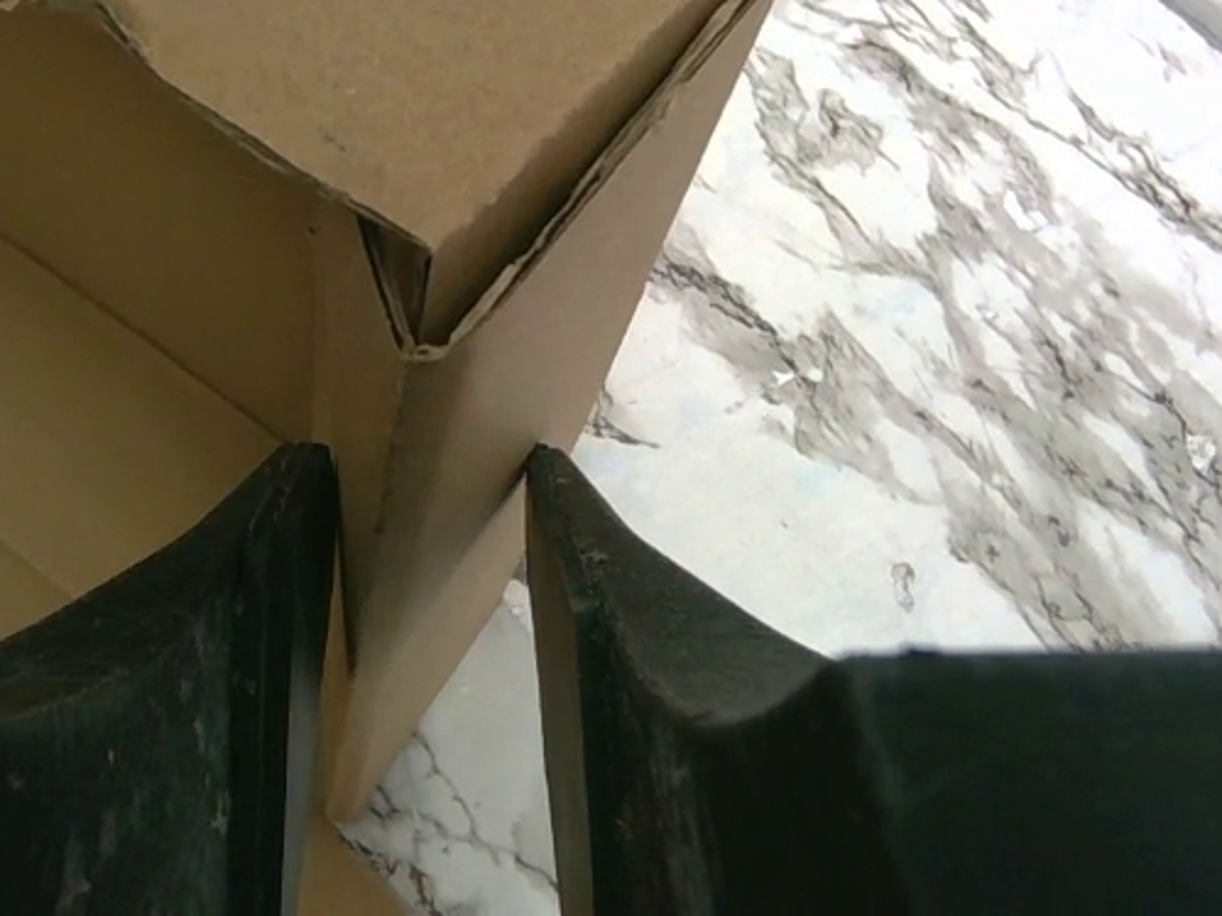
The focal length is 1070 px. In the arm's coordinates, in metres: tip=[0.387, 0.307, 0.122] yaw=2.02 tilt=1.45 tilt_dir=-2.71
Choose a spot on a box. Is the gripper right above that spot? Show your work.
Box: pixel (280, 35)
Going straight down, the gripper lands at: (427, 469)
Error right in the image ≈ -0.018 m
Error up in the image ≈ 0.006 m
Image right, in the arm's axes = (cos(yaw), sin(yaw)) = (cos(2.02), sin(2.02)) = (-0.434, 0.901)
Image up, in the arm's axes = (-sin(yaw), cos(yaw)) = (-0.901, -0.434)
Move = error right × image right + error up × image up = -0.018 × (-0.434, 0.901) + 0.006 × (-0.901, -0.434) = (0.002, -0.019) m
Target = tip + move = (0.387, 0.307) + (0.002, -0.019) = (0.389, 0.288) m
Length of the move = √(0.002² + (-0.019)²) = 0.019 m
Lined up (within 0.02 m)? 0.019 < 0.02, so yes
